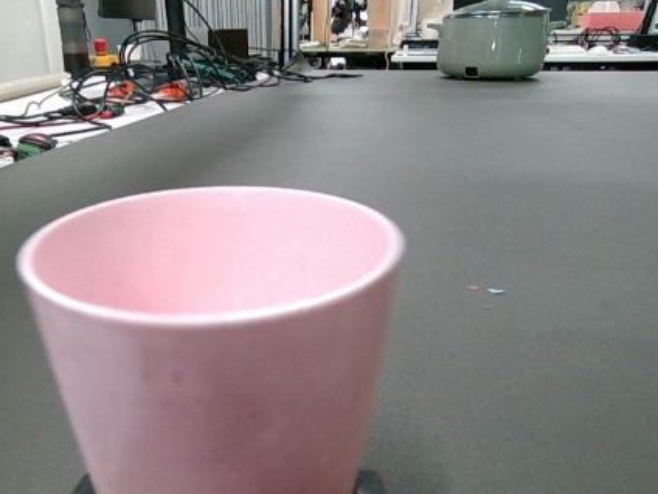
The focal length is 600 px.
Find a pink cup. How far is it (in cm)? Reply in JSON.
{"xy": [213, 317], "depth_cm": 9.0}
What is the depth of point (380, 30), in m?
2.970
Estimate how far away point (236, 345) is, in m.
0.091
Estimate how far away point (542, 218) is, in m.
0.404
